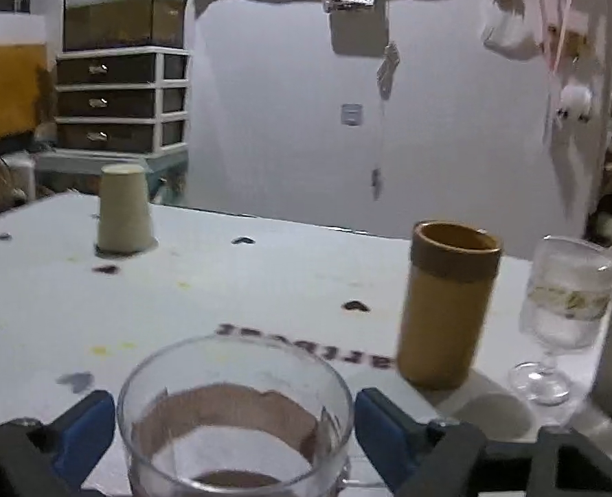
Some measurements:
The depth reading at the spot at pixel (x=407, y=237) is 1.31 meters.
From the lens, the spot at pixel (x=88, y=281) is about 0.52 meters away.
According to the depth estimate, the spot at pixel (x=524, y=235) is 1.21 meters from the camera.
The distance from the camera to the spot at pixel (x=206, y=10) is 1.27 meters.
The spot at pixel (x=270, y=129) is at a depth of 1.33 meters.
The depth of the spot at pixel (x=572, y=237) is 1.19 meters.
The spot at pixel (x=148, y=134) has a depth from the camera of 1.20 meters.
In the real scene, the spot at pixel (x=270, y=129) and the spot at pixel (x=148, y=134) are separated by 0.32 meters, point to point.
